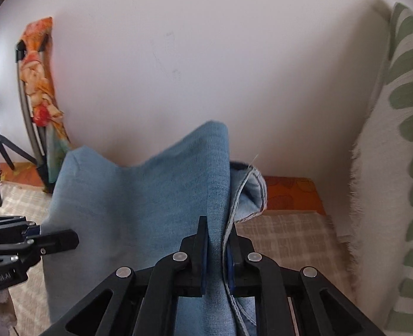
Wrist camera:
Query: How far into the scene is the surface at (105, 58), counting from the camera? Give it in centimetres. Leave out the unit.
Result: 18.5
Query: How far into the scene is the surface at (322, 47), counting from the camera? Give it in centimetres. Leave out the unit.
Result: 16.5
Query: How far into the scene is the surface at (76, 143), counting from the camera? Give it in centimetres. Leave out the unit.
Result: 27.9
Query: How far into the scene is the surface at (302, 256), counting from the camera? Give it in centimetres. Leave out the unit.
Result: 20.3
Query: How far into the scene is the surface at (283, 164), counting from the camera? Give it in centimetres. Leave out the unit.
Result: 30.5
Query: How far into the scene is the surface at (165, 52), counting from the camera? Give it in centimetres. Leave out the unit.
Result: 18.8
